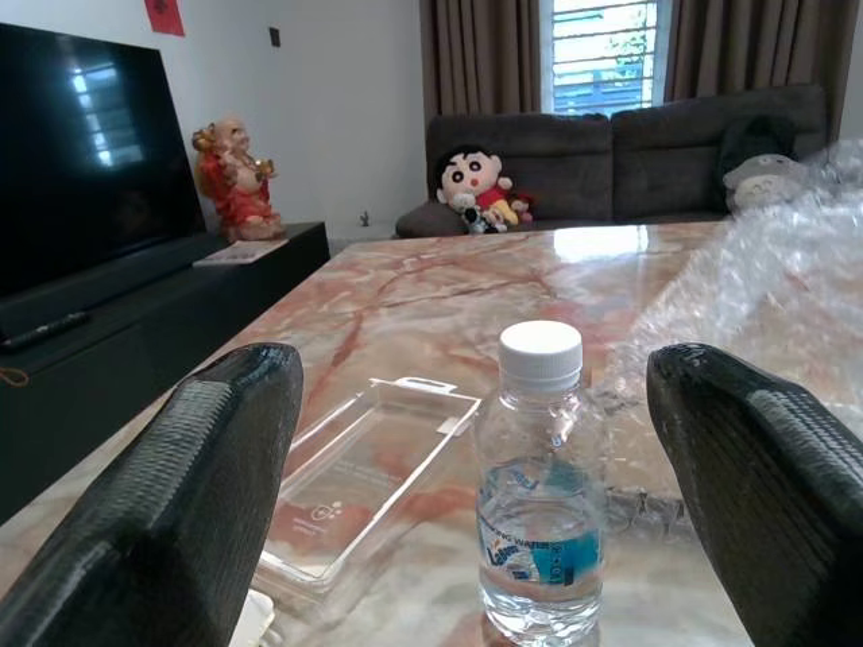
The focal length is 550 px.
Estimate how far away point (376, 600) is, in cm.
26.4
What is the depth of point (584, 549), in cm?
20.7
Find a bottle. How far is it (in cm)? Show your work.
Location: (537, 437)
Edge pixels: (480, 483), (599, 483)
Size in the image = 599 − 480 = 119 px
Real size ≈ 4.5 cm
Distance from the camera = focal length × real size ÷ size in the image = 550 × 4.5 ÷ 119 = 20.8 cm
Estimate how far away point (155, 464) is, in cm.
6.1
